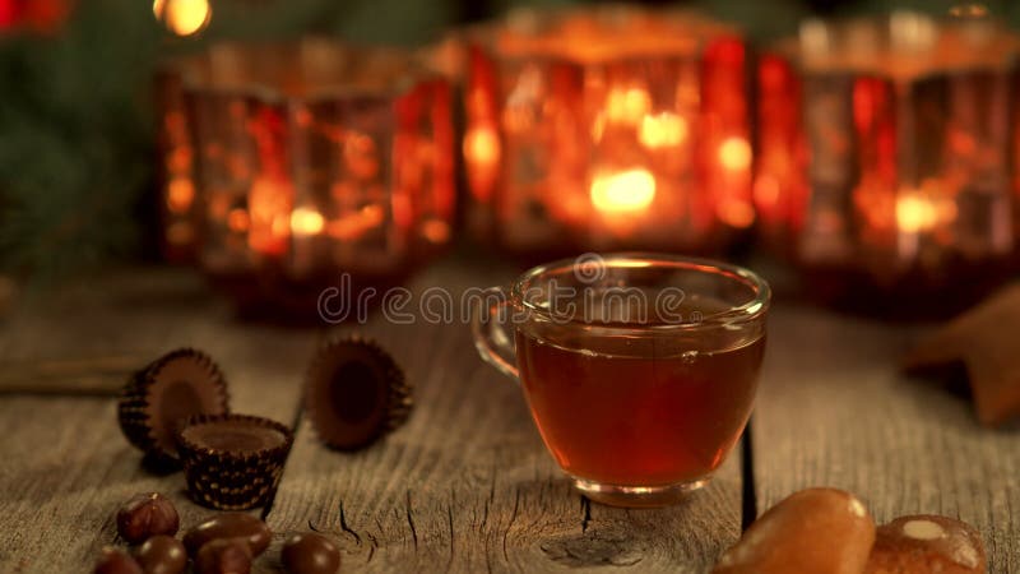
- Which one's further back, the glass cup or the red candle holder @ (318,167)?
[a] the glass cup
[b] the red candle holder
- [b] the red candle holder
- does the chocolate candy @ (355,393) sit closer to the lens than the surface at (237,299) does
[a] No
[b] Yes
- [b] Yes
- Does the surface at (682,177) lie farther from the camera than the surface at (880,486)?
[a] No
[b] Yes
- [b] Yes
